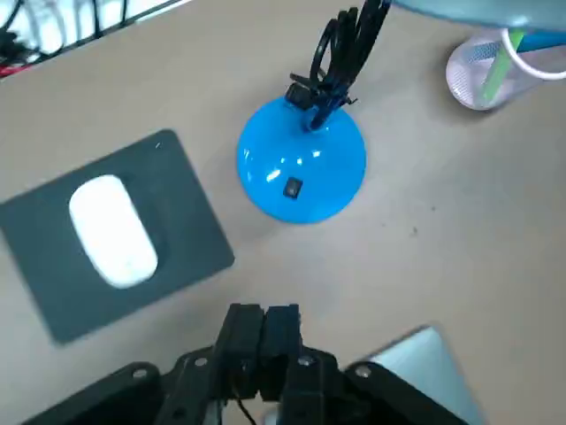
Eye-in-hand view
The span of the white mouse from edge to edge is 0.059 m.
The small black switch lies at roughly 0.358 m from the camera.
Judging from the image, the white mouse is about 0.114 m long.
